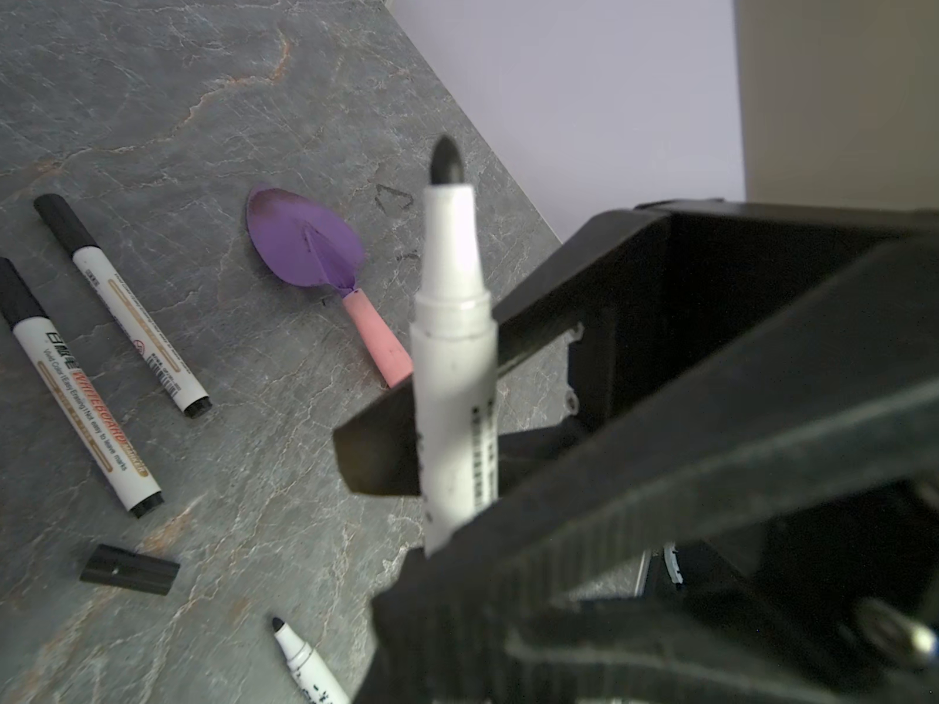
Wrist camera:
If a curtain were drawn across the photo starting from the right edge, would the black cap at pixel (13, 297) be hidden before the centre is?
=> no
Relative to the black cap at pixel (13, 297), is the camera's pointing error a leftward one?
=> no
